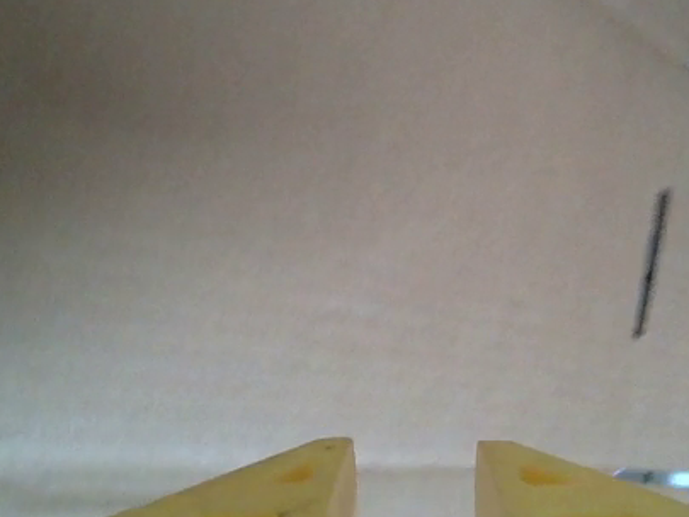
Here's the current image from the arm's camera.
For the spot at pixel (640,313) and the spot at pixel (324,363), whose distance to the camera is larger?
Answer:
spot at pixel (640,313)
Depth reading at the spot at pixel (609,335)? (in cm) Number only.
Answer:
24.2
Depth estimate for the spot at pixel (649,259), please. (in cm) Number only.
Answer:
25.4
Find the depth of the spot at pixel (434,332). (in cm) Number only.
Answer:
19.4
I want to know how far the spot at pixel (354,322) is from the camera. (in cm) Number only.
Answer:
17.8
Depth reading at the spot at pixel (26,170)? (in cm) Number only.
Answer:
13.3
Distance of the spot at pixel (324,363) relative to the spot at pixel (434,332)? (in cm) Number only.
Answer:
3.7
